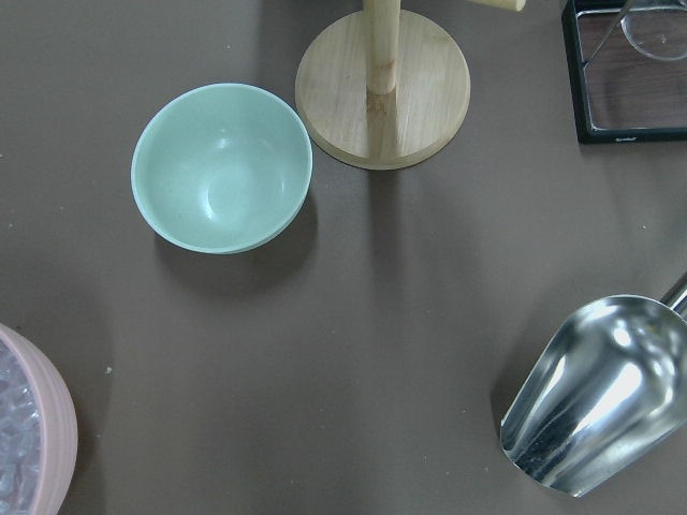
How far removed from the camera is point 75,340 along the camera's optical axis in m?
0.398

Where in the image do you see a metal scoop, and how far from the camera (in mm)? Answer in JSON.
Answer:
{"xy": [596, 413], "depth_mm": 344}

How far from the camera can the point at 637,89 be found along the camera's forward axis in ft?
1.362

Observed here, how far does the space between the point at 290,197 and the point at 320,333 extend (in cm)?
10.8

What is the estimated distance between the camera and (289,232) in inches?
16.12

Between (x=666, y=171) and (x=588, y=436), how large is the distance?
22.4 cm

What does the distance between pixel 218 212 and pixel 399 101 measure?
178mm

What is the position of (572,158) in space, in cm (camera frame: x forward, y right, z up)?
(41.0, 18.8, 8.1)

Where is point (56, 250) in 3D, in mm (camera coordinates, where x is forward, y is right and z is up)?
(417, -243, 5)

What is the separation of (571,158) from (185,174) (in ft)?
1.042

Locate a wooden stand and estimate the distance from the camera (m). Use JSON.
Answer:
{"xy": [383, 86], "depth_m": 0.410}

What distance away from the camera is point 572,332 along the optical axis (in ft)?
1.146

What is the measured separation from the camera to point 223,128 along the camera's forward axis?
16.04 inches

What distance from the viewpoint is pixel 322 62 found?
0.434 meters

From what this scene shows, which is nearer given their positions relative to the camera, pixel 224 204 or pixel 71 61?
pixel 224 204

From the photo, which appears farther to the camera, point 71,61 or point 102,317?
point 71,61

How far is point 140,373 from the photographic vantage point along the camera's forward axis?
1.276 ft

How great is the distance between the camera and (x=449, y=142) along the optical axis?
0.419 metres

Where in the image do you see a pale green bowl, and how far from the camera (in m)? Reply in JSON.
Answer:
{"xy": [221, 167], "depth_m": 0.415}
